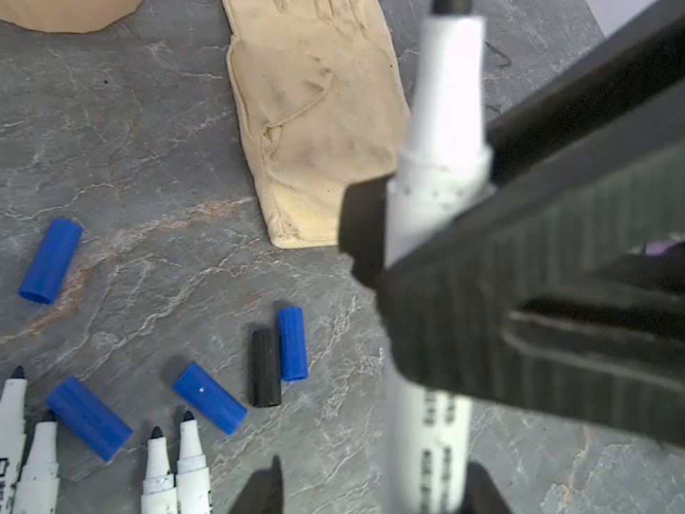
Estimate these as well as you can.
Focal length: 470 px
A point one quarter of the way from the blue cap at pixel x=39, y=288 toward the cream glove lies on which side of the blue cap at pixel x=39, y=288, right or left?
A: left B: right
=> B
If a scanner moves across this frame left to right, which of the blue cap at pixel x=39, y=288 or the cream glove gets scanned earlier?
A: the cream glove B: the blue cap
=> B
If the cream glove and the blue cap at pixel x=39, y=288 swapped places, would the cream glove look smaller to the camera afterward?
A: no B: yes
=> A
